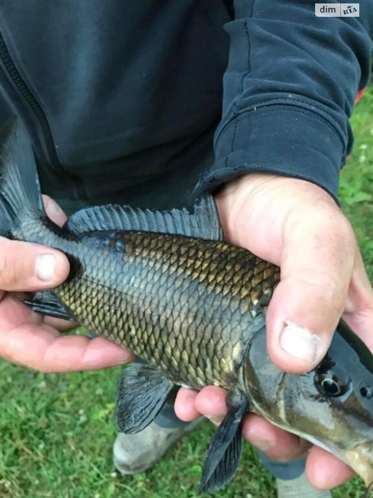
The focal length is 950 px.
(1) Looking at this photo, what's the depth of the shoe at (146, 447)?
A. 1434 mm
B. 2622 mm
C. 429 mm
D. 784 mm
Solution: A
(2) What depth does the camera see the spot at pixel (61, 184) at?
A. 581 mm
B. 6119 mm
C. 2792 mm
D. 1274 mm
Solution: D
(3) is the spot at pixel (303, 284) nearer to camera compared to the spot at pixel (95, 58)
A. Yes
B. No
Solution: A
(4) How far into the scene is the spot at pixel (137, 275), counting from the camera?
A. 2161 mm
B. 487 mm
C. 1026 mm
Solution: C
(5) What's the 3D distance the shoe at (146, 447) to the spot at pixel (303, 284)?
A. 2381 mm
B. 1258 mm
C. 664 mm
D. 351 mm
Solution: C
